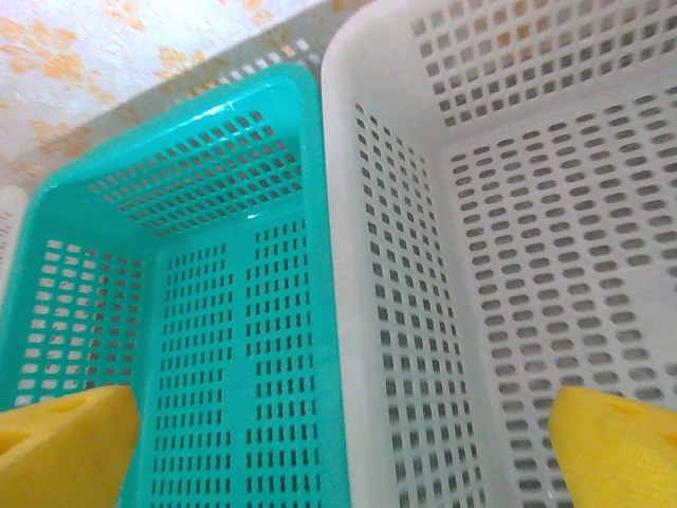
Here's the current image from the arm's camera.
Which image half, right or left, should the arm drop a lid in so it shares a side with the part of the teal basket @ 172,267?
left
Would turning the camera to the left make the teal basket @ 172,267 drift toward the edge of the frame?
no
